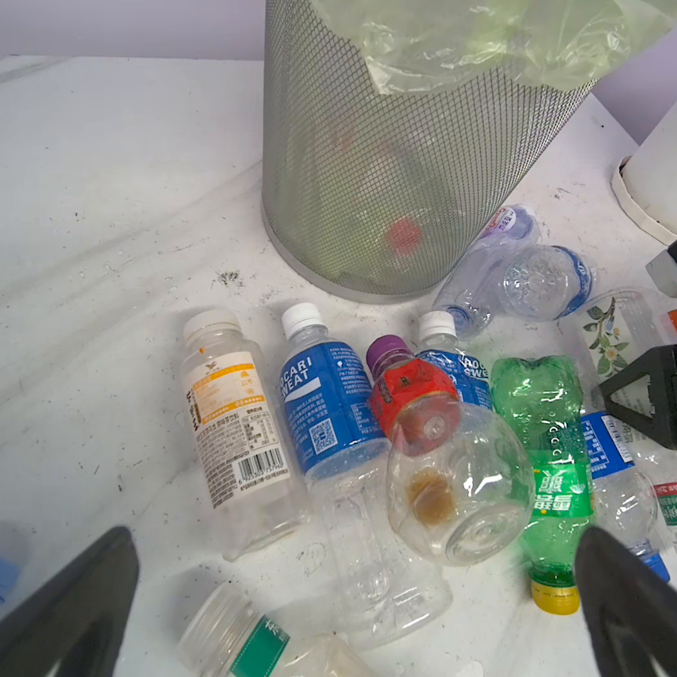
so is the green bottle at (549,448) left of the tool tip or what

no

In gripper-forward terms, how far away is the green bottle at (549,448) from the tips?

0.150 meters

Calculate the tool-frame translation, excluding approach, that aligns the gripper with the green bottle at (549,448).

0.126 meters right, then 0.116 meters down

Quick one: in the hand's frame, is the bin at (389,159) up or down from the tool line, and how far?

0.042 meters up

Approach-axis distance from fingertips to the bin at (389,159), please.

0.221 meters

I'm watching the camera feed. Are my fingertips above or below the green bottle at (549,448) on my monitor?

below

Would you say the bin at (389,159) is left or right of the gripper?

right

